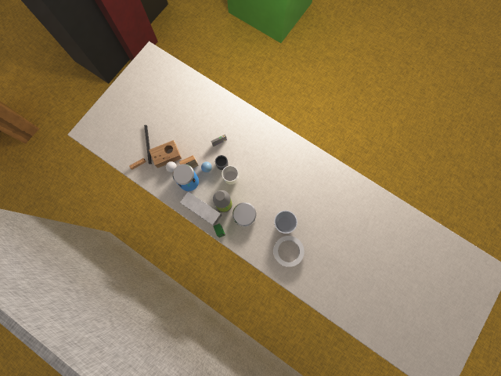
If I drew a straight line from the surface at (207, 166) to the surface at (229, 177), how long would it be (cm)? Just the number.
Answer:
9.4
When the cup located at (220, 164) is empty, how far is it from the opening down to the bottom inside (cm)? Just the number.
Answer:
2.9
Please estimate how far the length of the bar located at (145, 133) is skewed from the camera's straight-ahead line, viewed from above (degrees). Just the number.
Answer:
10
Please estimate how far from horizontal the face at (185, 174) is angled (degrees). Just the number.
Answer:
0
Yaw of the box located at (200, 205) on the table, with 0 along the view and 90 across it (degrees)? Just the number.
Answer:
55
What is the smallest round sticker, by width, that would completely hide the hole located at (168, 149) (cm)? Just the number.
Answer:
3.3
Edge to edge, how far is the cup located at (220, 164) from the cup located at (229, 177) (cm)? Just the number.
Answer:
1.1
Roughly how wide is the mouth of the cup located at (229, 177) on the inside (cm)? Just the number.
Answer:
5.5
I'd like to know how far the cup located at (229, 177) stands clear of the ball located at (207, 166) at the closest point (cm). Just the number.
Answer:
5.0
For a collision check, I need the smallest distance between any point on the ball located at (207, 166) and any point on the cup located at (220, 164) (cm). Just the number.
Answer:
1.6
